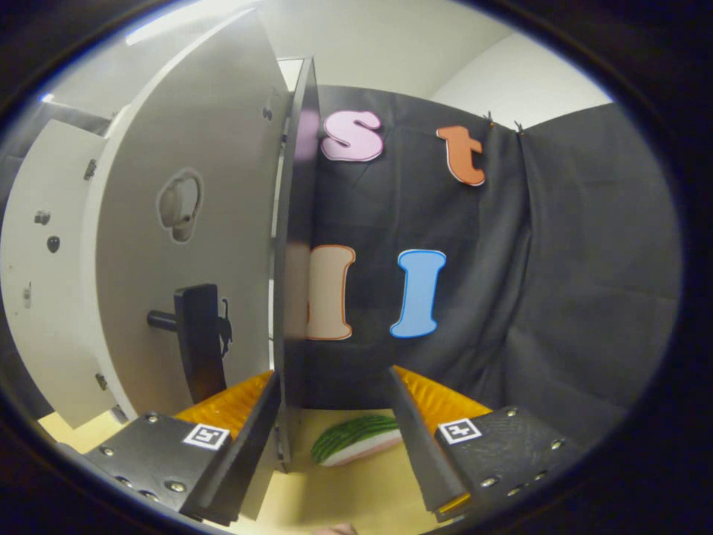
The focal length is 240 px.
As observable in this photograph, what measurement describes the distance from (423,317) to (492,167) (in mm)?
671

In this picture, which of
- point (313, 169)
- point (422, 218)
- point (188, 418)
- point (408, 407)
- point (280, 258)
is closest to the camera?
point (188, 418)

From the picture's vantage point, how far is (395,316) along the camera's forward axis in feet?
2.370

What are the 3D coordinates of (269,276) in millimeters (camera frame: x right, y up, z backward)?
(-119, -14, -313)

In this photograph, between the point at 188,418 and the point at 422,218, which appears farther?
the point at 422,218

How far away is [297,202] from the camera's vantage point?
1.206 ft

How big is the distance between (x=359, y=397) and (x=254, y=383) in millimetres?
789

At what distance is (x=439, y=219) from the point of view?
70.5 cm

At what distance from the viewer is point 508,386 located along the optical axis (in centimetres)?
70.2

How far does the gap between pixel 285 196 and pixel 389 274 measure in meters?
0.466

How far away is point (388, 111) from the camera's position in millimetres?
657

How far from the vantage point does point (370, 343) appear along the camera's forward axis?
72.5cm

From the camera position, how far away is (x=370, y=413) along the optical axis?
2.452ft

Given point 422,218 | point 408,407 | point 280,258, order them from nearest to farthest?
point 408,407, point 280,258, point 422,218

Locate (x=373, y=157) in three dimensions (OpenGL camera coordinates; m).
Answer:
(0.062, 0.381, -0.662)

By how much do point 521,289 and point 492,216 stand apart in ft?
1.072

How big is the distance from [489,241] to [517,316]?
0.353 metres

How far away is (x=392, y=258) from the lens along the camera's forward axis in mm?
698

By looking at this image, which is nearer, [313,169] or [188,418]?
[188,418]

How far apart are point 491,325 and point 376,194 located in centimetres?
66.0

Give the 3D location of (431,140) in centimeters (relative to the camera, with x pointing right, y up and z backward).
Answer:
(27.1, 48.9, -68.2)

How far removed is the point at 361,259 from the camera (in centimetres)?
68.7
